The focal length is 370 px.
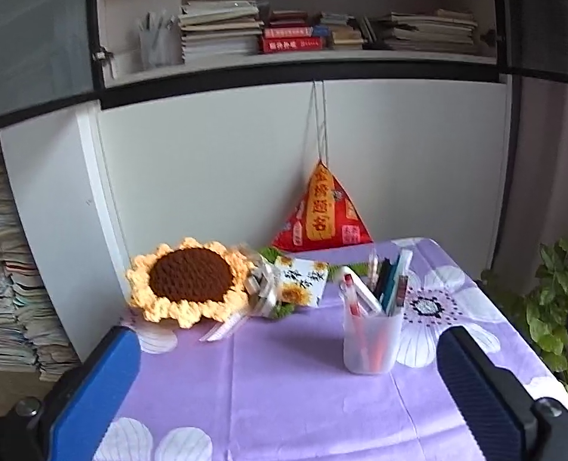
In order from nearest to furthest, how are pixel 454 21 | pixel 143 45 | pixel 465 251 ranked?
1. pixel 143 45
2. pixel 454 21
3. pixel 465 251

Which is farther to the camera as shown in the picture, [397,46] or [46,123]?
[397,46]

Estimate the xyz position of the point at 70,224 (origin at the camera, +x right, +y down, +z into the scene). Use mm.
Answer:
(-503, -13, 759)

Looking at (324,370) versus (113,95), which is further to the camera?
(113,95)

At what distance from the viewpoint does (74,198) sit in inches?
28.95

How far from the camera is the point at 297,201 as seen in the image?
0.871m

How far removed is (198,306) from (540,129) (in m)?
0.954

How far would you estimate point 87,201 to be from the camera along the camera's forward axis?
74.3 centimetres

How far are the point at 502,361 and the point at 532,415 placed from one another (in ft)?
1.386

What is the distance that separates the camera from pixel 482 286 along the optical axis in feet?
2.563

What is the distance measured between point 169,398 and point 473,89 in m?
0.934

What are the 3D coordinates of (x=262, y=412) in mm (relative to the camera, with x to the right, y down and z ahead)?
(-26, 206, 378)

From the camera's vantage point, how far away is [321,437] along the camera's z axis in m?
0.341

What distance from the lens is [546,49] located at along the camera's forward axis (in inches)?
24.88

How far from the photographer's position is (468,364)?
88mm

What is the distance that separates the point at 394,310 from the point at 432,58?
0.681 metres

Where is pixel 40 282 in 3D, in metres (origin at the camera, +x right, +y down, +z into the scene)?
(-0.729, 0.157, 0.915)

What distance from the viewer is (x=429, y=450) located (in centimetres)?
30.5

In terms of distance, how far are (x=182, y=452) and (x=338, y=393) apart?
19.0 cm

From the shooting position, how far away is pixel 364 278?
0.610m

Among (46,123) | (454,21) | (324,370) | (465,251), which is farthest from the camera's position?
(465,251)

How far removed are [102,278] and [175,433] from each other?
590mm

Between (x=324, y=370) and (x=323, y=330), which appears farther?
(x=323, y=330)
